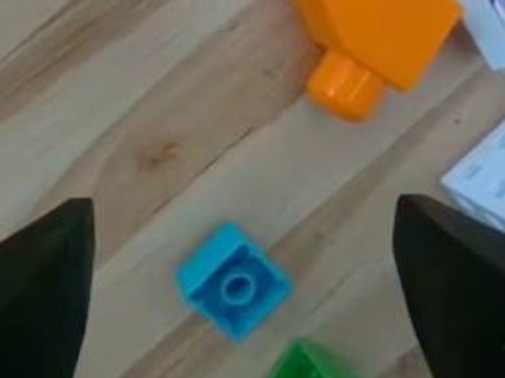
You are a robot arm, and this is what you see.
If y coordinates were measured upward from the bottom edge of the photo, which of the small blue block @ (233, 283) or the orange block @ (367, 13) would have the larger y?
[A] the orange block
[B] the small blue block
[A] the orange block
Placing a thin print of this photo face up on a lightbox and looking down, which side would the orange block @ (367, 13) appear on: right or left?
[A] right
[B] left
[A] right
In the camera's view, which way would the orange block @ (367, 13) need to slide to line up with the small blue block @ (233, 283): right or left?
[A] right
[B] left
[B] left
